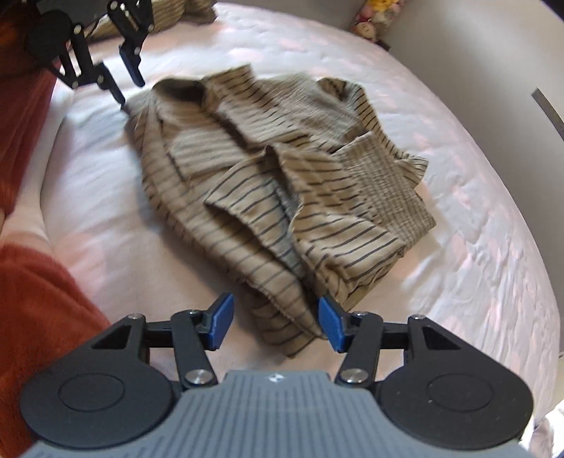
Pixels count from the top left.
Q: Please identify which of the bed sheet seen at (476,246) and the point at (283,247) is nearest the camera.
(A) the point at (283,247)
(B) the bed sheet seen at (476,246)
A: A
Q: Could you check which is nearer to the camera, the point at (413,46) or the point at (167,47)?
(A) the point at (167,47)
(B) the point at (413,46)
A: A
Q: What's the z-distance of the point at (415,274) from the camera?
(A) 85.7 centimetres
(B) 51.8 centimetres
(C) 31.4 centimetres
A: C
